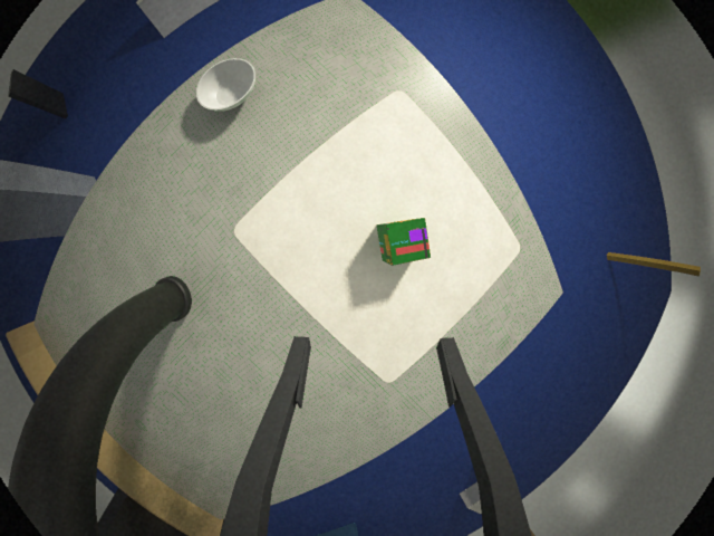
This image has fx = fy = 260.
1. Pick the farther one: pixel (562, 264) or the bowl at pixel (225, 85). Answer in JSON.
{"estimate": "pixel (562, 264)"}
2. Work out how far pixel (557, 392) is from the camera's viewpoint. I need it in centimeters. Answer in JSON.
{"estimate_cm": 175}
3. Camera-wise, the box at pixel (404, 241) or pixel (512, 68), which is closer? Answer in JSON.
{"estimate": "box at pixel (404, 241)"}
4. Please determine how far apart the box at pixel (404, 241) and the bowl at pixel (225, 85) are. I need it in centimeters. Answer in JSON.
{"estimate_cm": 47}
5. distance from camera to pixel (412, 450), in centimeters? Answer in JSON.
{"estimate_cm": 156}
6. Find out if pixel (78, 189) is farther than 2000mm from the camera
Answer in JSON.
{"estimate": false}
